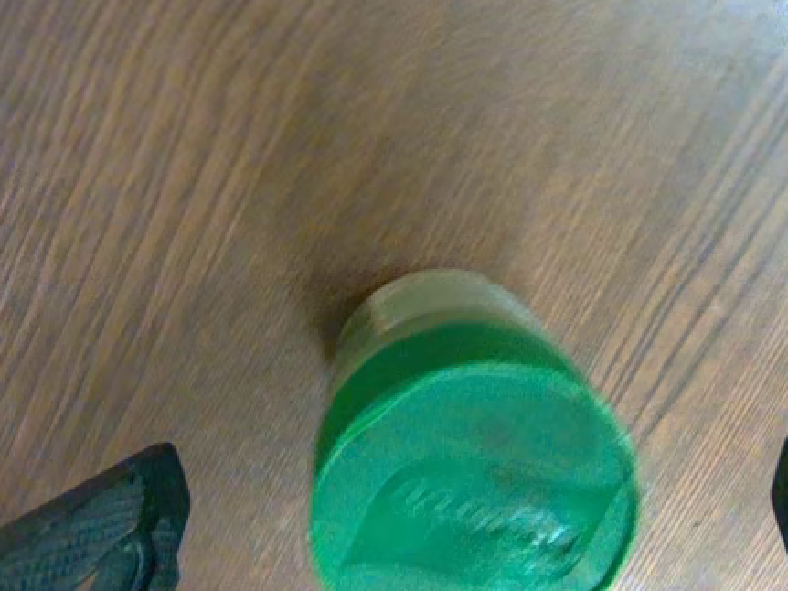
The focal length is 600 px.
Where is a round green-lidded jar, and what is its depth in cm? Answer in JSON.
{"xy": [476, 489], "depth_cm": 11.2}
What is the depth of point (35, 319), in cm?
17.2
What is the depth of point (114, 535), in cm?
7.8
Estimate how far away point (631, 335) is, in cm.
20.5
